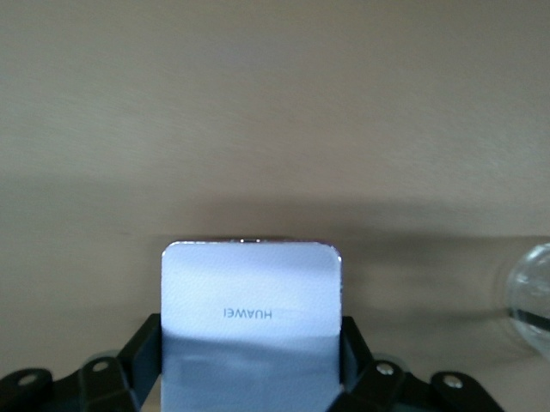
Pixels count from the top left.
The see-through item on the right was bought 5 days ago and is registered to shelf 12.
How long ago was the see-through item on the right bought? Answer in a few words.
5 days ago

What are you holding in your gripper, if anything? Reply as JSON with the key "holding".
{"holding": "pale rectangular Huawei device"}

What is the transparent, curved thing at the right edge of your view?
Probably a glass or clear container

Need depth of the phone near (250, 326) from the camera. Answer in millimetres. Reply in plain English.
The camera sees the phone near (250, 326) at a depth of 137mm.

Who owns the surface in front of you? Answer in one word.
Unknown

Find the distance between the point at (114, 105) and the phone near (250, 326). Answer in millimetres. Reply in plain English.
The point at (114, 105) and the phone near (250, 326) are 120mm apart.

